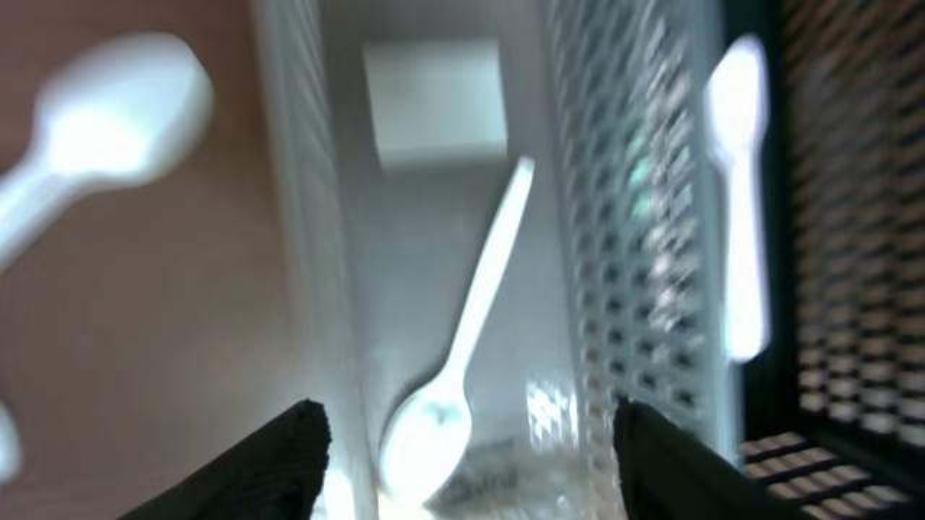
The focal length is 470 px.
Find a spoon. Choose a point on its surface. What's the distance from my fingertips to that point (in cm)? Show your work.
Where the fingertips would meet: pixel (461, 427), depth ~ 9.5 cm
Spoon: pixel (123, 107), depth ~ 18.0 cm
Forward = object depth - fingertip depth = 18.0 - 9.5 = 8.5 cm
Right of the fingertips ~ -13.2 cm
Down from the fingertips ~ -9.3 cm
Distance = sqrt(forward**2 + right**2 + down**2) = sqrt(8.5**2 + (-13.2)**2 + (-9.3)**2) = 18.2 cm
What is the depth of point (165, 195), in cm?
19.0
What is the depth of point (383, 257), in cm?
21.0
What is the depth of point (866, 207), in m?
0.212
